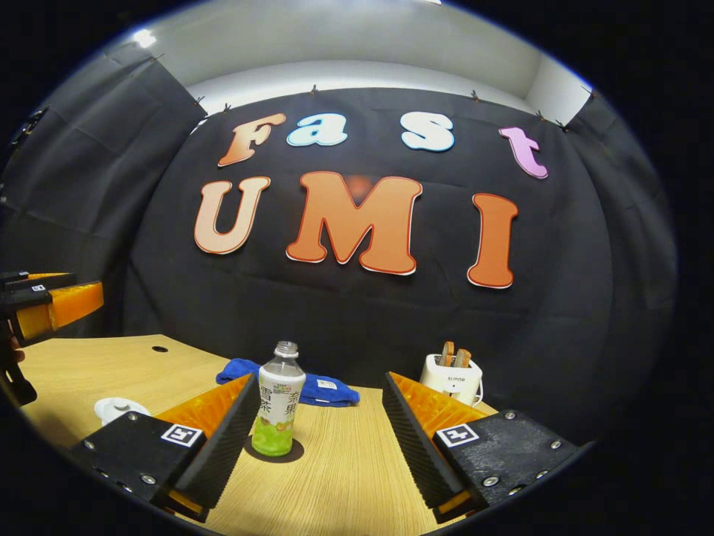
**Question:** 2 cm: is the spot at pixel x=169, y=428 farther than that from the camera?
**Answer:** Yes.

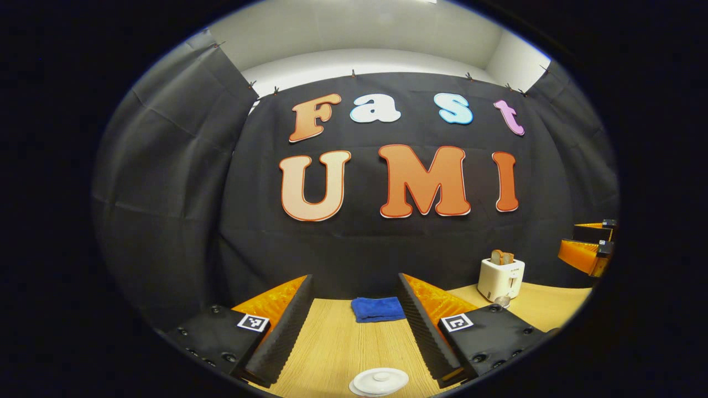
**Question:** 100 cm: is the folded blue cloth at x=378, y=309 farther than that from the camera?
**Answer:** No.

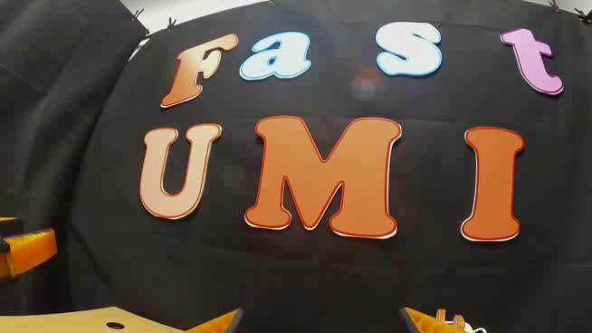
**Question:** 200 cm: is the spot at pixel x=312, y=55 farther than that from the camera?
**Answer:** No.

